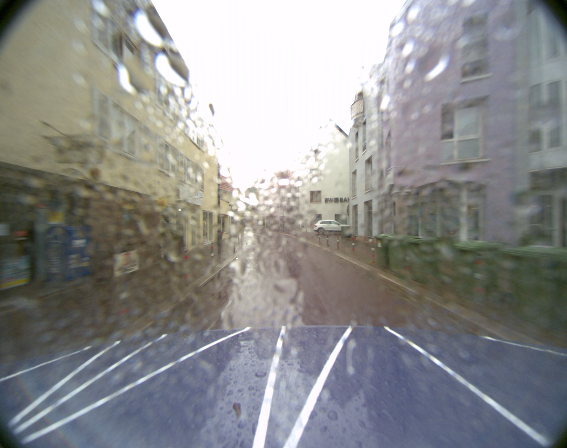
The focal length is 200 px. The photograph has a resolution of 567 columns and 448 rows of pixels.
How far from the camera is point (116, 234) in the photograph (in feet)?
19.9

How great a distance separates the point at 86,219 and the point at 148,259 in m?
2.76

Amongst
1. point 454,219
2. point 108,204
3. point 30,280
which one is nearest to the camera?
point 30,280

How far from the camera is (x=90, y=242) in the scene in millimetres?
5201

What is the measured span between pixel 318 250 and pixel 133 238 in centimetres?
877

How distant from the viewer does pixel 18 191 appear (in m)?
3.79

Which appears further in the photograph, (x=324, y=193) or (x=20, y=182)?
(x=324, y=193)

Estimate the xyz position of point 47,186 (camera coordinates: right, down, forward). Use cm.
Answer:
(-504, -84, 423)

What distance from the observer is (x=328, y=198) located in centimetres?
2740

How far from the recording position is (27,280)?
13.7 feet

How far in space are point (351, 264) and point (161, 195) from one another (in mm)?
8237

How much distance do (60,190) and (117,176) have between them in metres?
1.80

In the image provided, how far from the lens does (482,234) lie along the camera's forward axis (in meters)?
7.14

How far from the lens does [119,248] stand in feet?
19.9

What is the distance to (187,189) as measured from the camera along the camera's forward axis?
10481 mm

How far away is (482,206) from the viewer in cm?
712

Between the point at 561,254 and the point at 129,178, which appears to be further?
the point at 561,254

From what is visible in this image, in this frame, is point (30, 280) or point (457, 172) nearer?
point (30, 280)

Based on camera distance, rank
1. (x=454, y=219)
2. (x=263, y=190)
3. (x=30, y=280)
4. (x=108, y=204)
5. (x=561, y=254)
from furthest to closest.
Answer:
(x=263, y=190), (x=561, y=254), (x=454, y=219), (x=108, y=204), (x=30, y=280)

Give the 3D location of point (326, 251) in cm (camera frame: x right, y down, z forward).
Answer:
(228, 139, 1093)

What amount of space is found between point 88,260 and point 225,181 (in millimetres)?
23103

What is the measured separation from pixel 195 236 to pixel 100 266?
746cm

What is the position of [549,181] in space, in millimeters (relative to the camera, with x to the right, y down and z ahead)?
(10253, -1723, 7696)
